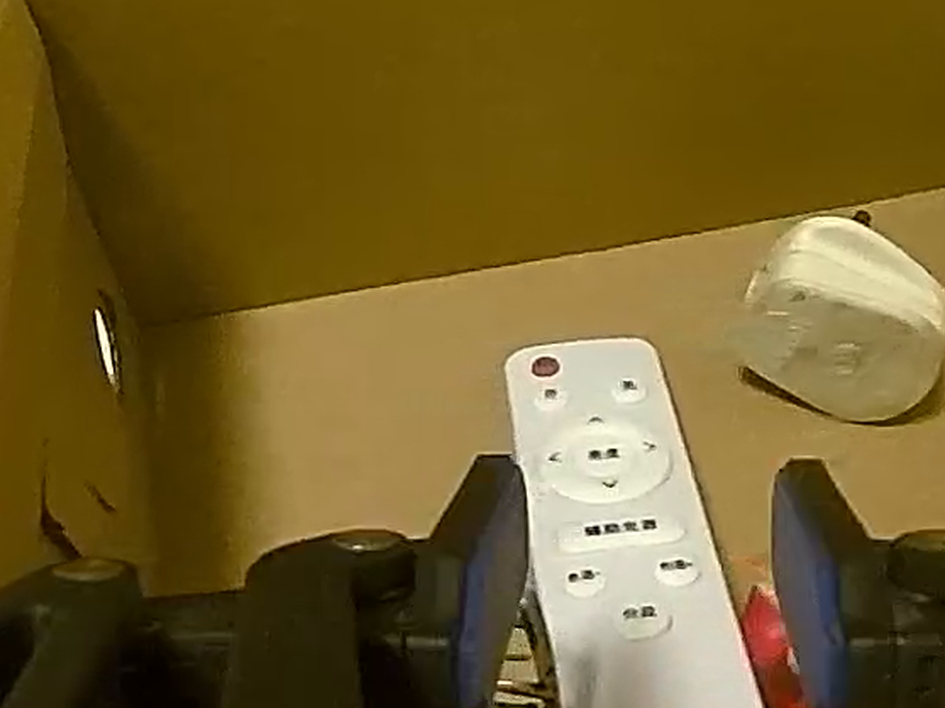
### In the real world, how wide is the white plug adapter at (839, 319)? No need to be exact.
Something like 5 centimeters.

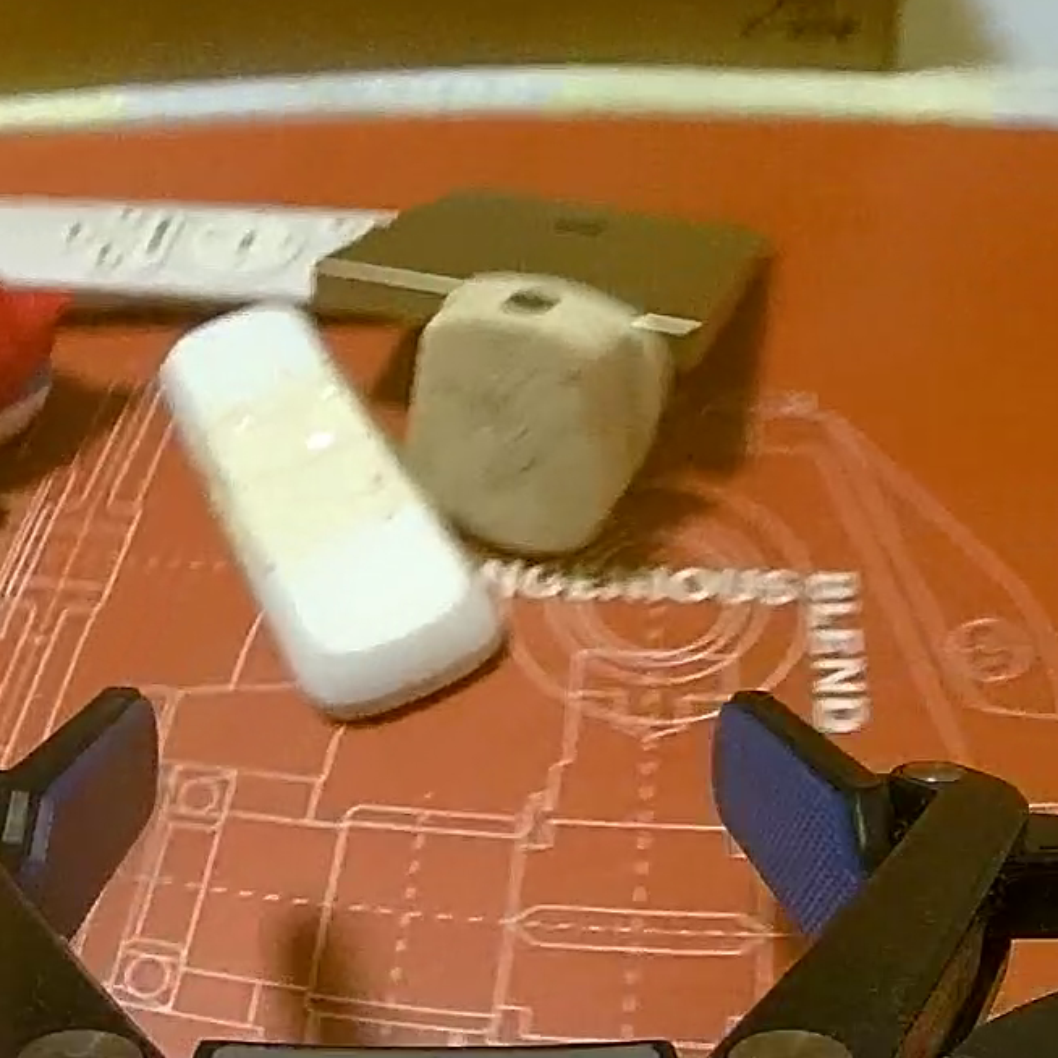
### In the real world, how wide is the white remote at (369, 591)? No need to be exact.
Something like 4 centimeters.

